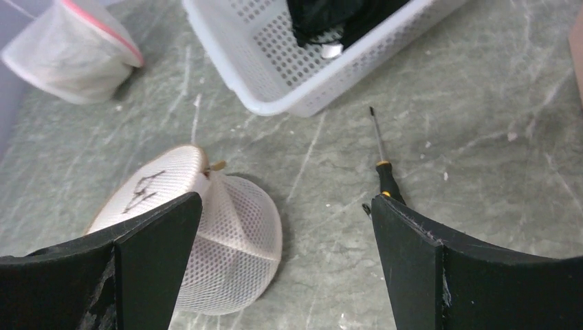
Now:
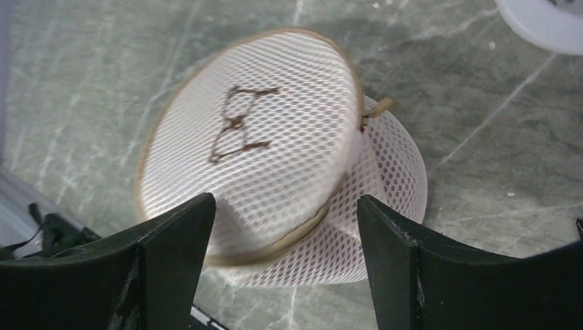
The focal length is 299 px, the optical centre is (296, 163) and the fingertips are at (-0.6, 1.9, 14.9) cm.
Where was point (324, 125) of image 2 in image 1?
[183, 177]
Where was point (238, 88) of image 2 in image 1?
[144, 177]
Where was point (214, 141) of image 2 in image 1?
[128, 204]
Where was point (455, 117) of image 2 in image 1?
[286, 173]
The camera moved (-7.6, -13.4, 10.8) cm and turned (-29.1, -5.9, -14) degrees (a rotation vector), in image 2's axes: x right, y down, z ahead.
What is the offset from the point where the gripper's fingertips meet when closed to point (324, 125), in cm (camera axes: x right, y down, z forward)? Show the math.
Match in image 1: (183, 177)
Lens distortion: small
With the camera's turn undone = (183, 177) rotated by (29.1, 5.9, 14) degrees = (224, -10)
Disparity in y = -10 - 125 = -135 px
Pixels from centre = -10 - 163 = -173 px
Depth = (focal length × move down - pixels from centre × move ahead) / disparity = (299 × (-13.4) - (-173) × 10.8) / (-135) = (-4006.6 - (-1868.4)) / (-135) = -2138.2 / (-135) = 15.8 cm
Right of the camera = (x - centre x) × depth / focal length = (324 - 296) × 15.8 / 299 = 1.5 cm
Down from the camera = (y - centre y) × depth / focal length = (125 - 163) × 15.8 / 299 = -2.0 cm
Offset = (right, down, depth) - fingertips = (1.5, -2.0, 15.8) - (-0.6, 1.9, 14.9) = (2.1, -3.9, 0.9) cm
Between the fingers? no
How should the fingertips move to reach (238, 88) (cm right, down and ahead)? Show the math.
Match in image 1: (144, 177)
Lens distortion: small
With the camera's turn undone = (144, 177) rotated by (29.1, 5.9, 14) degrees = (184, -20)
Disparity in y = -20 - 88 = -108 px
Pixels from centre = -20 - 163 = -183 px
Depth = (focal length × move down - pixels from centre × move ahead) / disparity = (299 × (-13.4) - (-183) × 10.8) / (-108) = (-4006.6 - (-1976.4)) / (-108) = -2030.2 / (-108) = 18.8 cm
Right of the camera = (x - centre x) × depth / focal length = (238 - 296) × 18.8 / 299 = -3.6 cm
Down from the camera = (y - centre y) × depth / focal length = (88 - 163) × 18.8 / 299 = -4.7 cm
Offset = (right, down, depth) - fingertips = (-3.6, -4.7, 18.8) - (-0.6, 1.9, 14.9) = (-3.0, -6.6, 3.9) cm
Between the fingers? no
